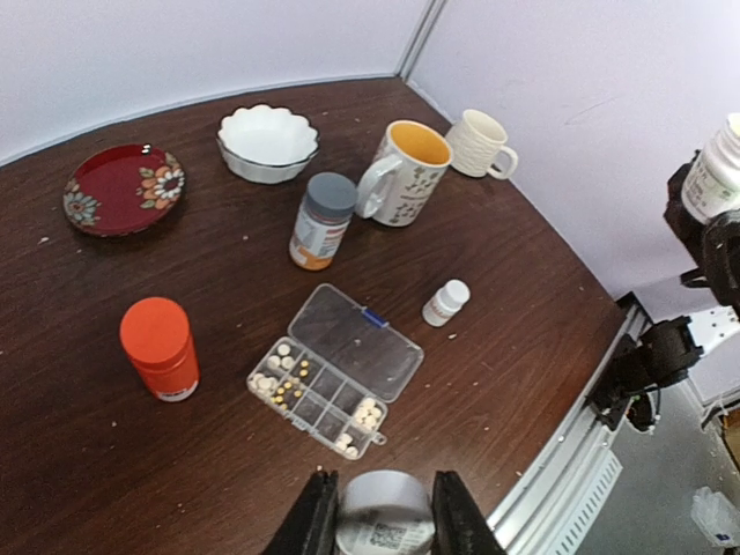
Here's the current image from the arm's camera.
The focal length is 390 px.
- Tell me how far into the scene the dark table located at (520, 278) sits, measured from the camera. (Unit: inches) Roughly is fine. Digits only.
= 22
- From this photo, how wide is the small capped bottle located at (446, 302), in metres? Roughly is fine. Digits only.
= 0.03
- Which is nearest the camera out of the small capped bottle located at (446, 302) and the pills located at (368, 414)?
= pills
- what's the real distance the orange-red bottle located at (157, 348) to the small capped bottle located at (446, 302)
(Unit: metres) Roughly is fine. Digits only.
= 0.30
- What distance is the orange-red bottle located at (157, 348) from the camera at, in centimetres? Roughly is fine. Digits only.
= 24
